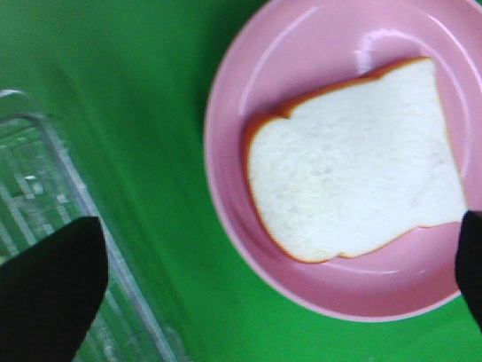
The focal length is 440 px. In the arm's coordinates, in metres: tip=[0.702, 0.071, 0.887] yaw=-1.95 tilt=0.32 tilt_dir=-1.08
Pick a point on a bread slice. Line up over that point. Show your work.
Bread slice: pixel (351, 169)
Where the gripper would land: (227, 156)
Gap right in the picture ≈ 0.073 m
Gap up in the picture ≈ -0.007 m
Picture right, in the arm's axes = (cos(yaw), sin(yaw)) = (cos(-1.95), sin(-1.95)) = (-0.370, -0.929)
Picture up, in the arm's axes = (-sin(yaw), cos(yaw)) = (0.929, -0.370)
Move = gap right × picture right + gap up × picture up = 0.073 × (-0.370, -0.929) + (-0.007) × (0.929, -0.370) = (-0.034, -0.065) m
Goal = tip + move = (0.702, 0.071) + (-0.034, -0.065) = (0.668, 0.006) m
Length of the move = √((-0.034)² + (-0.065)²) = 0.073 m
Lined up before moving (within 0.02 m)? 0.073 ≥ 0.02, so no
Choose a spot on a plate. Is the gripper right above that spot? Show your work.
Plate: pixel (353, 19)
Where the gripper would land: (227, 156)
Gap right in the picture ≈ 0.077 m
Gap up in the picture ≈ 0.082 m
Picture right, in the arm's axes = (cos(yaw), sin(yaw)) = (cos(-1.95), sin(-1.95)) = (-0.370, -0.929)
Picture up, in the arm's axes = (-sin(yaw), cos(yaw)) = (0.929, -0.370)
Move = gap right × picture right + gap up × picture up = 0.077 × (-0.370, -0.929) + 0.082 × (0.929, -0.370) = (0.048, -0.102) m
Goal = tip + move = (0.702, 0.071) + (0.048, -0.102) = (0.750, -0.031) m
Length of the move = √(0.048² + (-0.102)²) = 0.113 m
Lined up (within 0.02 m)? 0.113 ≥ 0.02, so no
